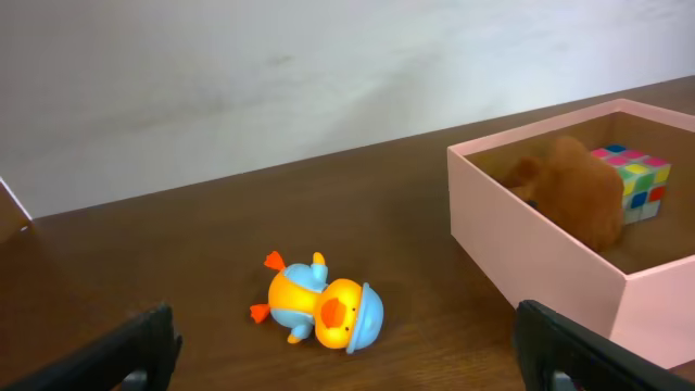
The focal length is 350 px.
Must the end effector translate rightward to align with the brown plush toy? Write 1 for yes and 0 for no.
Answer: 1
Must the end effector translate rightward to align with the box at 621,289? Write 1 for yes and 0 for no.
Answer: 1
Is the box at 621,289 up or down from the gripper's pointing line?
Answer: Down.
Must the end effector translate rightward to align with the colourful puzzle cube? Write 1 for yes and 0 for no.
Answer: 1
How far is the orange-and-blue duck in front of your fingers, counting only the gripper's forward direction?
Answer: Around 133 mm.
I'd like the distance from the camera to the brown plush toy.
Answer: Around 292 mm.
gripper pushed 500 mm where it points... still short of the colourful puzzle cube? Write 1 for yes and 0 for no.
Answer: 0
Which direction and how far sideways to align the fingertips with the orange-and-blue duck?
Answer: Left 9 mm.
